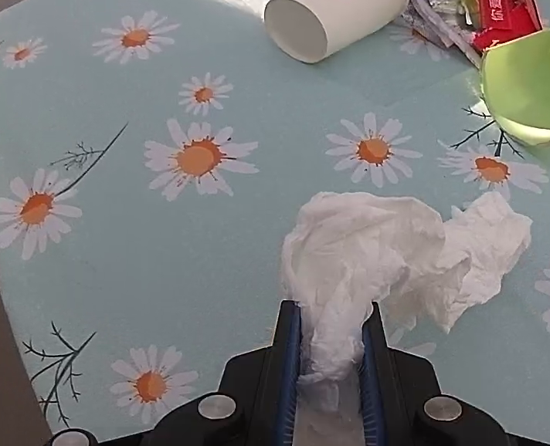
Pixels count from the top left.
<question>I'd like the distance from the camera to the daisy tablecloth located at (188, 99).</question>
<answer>30.4 centimeters</answer>
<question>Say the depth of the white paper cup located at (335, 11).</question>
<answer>27.9 centimeters</answer>
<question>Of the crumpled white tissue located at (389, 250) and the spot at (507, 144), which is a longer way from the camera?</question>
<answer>the spot at (507, 144)</answer>
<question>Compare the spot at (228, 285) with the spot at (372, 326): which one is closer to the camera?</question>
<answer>the spot at (372, 326)</answer>
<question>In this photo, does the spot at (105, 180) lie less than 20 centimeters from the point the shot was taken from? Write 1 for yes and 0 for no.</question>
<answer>0</answer>
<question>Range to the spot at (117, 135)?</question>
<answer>29.0 centimeters</answer>
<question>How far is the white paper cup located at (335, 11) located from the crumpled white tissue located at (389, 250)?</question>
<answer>21.0 centimeters</answer>
